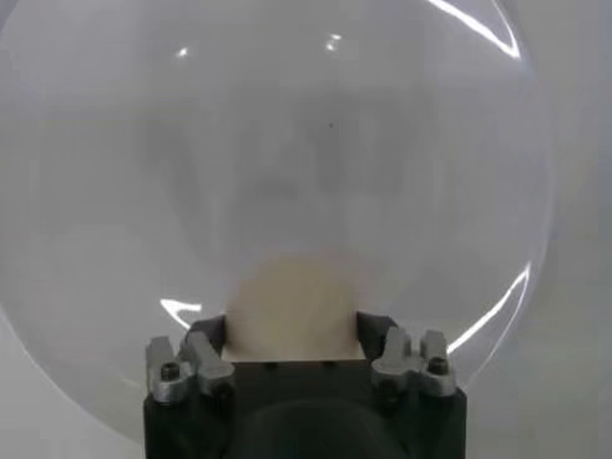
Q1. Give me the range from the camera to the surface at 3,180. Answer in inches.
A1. about 8.2 inches

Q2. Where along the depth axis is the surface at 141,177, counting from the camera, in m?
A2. about 0.227 metres

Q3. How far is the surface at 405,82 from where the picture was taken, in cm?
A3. about 23.8 centimetres

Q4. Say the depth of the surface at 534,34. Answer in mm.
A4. about 260 millimetres

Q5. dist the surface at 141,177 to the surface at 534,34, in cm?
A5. about 25.1 centimetres

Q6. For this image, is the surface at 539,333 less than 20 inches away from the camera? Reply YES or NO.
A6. YES

